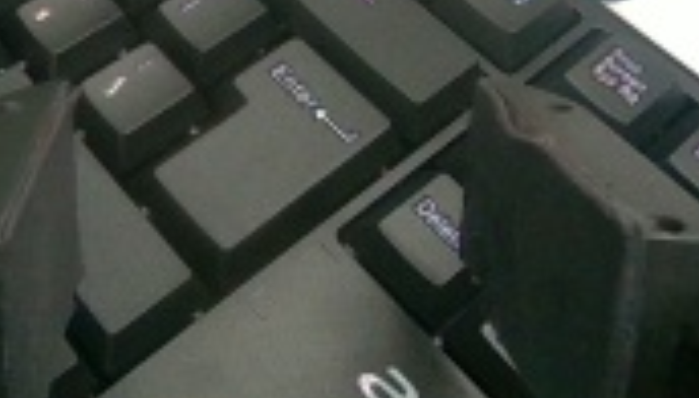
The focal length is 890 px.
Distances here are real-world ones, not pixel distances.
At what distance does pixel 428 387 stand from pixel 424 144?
37mm

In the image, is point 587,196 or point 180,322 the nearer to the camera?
point 587,196

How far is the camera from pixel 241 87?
135mm

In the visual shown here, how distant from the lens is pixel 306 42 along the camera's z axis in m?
0.146

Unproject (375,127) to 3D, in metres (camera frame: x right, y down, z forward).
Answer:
(0.004, -0.011, 0.135)

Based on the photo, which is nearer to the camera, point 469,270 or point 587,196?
point 587,196

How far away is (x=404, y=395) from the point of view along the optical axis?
12.1 centimetres

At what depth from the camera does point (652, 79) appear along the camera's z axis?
14.6cm

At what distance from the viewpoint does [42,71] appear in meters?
0.135

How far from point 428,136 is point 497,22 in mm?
23

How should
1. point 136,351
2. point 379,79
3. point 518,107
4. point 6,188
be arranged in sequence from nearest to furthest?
point 6,188 < point 518,107 < point 136,351 < point 379,79

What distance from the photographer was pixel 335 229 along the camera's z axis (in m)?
0.131

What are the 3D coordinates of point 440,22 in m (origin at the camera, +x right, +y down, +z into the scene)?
(0.015, -0.030, 0.152)

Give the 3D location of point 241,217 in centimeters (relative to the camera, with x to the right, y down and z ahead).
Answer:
(-1.5, 0.3, 12.5)

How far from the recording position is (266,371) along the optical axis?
4.70 inches

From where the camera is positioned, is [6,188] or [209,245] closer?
[6,188]

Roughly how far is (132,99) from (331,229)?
0.117ft

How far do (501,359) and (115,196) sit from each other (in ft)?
0.186

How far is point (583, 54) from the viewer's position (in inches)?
5.83

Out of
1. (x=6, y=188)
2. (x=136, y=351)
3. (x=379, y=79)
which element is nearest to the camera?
(x=6, y=188)

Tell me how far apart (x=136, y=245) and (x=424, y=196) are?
1.63 inches

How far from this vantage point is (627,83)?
0.145 m

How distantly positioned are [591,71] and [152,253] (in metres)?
0.074
